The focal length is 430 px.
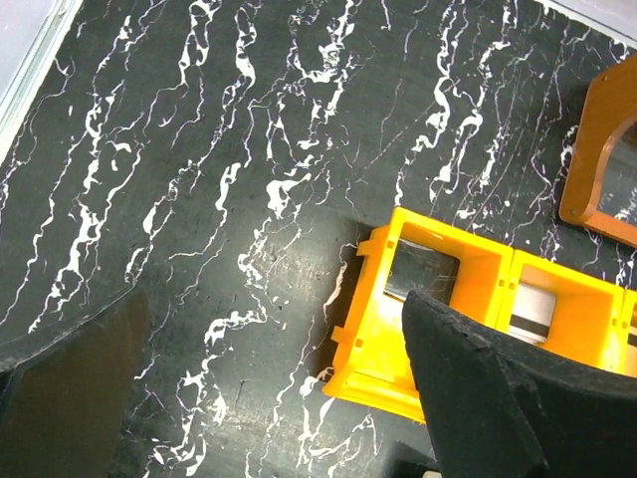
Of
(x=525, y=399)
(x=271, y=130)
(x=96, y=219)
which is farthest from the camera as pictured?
(x=271, y=130)

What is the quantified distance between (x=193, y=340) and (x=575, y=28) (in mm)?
580

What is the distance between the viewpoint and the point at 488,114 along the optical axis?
1.676ft

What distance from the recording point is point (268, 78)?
0.45 m

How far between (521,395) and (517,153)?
0.49 meters

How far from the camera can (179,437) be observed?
39.3 cm

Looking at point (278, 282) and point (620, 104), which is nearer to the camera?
point (278, 282)

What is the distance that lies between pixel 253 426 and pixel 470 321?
1.152 ft

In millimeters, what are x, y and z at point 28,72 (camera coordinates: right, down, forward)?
(-285, -164, 395)

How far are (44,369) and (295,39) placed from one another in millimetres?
457

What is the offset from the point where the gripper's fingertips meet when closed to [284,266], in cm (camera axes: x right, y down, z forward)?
(-1.9, 0.9, 28.6)

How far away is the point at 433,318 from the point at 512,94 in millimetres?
482

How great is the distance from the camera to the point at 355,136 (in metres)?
0.47

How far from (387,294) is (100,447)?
1.189 feet

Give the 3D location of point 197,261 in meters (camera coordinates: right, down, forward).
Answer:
(-0.119, 0.022, 0.415)

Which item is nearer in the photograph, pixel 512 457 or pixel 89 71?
pixel 512 457

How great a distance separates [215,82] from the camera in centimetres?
43.9

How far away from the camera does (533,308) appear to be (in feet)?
1.59

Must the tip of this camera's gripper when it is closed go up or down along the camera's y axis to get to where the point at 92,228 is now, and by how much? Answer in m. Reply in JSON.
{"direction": "up", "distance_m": 0.029}

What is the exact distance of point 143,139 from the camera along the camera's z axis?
41.5 cm

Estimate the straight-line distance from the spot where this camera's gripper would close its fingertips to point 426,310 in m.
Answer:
0.05

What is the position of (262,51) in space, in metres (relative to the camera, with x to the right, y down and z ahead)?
(-0.061, -0.200, 0.455)

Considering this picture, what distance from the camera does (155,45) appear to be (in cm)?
42.9

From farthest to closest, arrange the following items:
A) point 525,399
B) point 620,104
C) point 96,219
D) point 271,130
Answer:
1. point 620,104
2. point 271,130
3. point 96,219
4. point 525,399

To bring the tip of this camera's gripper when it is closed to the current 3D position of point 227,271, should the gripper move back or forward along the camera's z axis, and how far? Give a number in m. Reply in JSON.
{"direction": "forward", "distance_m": 0.272}

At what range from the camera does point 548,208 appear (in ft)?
1.69

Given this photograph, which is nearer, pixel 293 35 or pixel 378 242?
pixel 378 242
